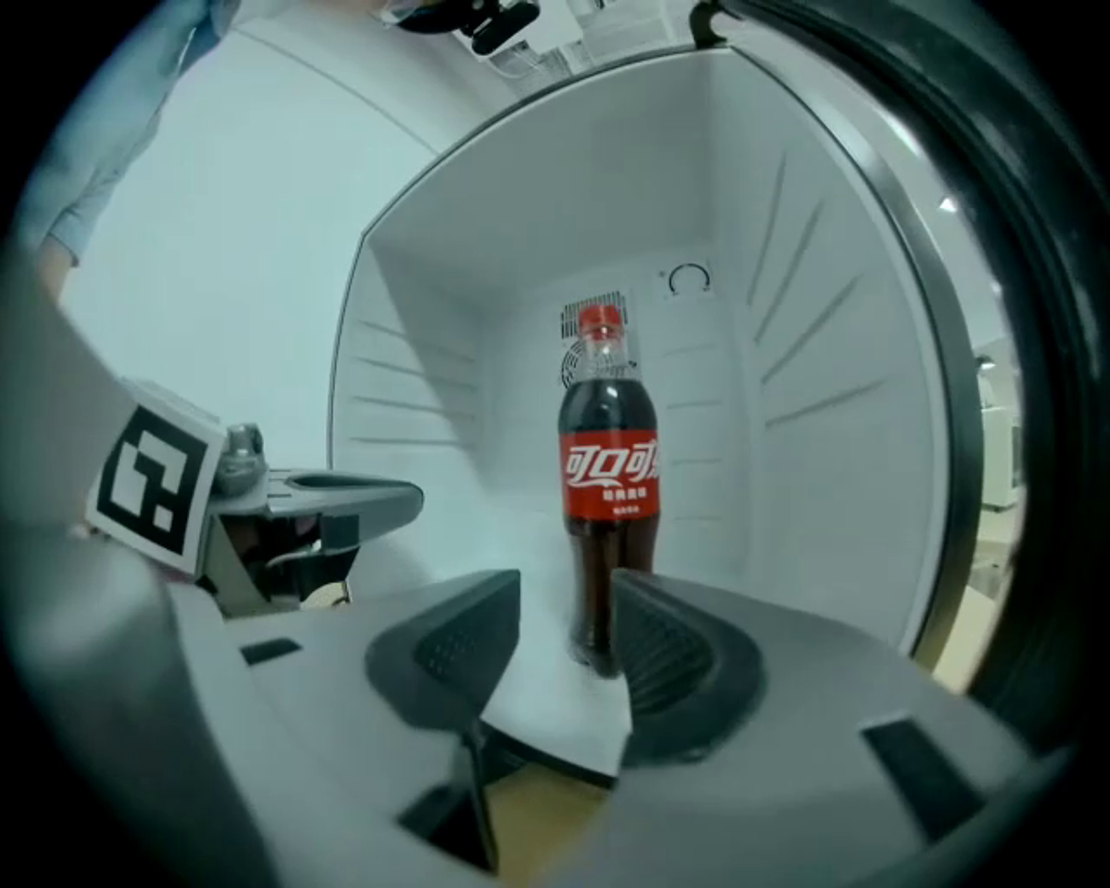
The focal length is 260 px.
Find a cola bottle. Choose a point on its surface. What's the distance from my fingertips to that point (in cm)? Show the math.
Where the fingertips would meet: at (542, 565), depth ≈ 10.7 cm
Cola bottle: at (607, 415), depth ≈ 14.2 cm
Forward = object depth - fingertip depth = 14.2 - 10.7 = 3.5 cm
Right of the fingertips ≈ 3.4 cm
Down from the fingertips ≈ -6.8 cm
Distance = √(forward² + right² + down²) = √(3.5² + 3.4² + (-6.8)²) = 8.4 cm
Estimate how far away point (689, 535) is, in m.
0.26
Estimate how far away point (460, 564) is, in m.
0.33
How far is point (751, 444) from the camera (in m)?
0.23
